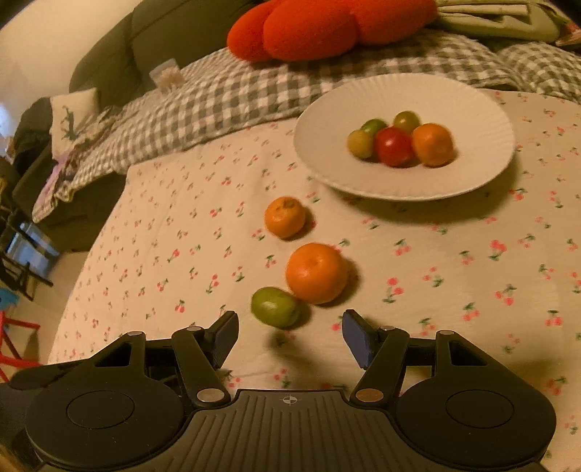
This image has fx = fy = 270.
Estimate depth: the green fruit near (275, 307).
approx. 0.175 m

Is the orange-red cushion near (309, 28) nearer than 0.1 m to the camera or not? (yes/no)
no

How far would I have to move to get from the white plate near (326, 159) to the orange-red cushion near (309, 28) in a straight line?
approx. 0.194 m

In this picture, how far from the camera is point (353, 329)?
approx. 0.110 m

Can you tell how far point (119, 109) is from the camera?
approx. 0.792 m

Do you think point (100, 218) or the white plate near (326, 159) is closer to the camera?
the white plate near (326, 159)

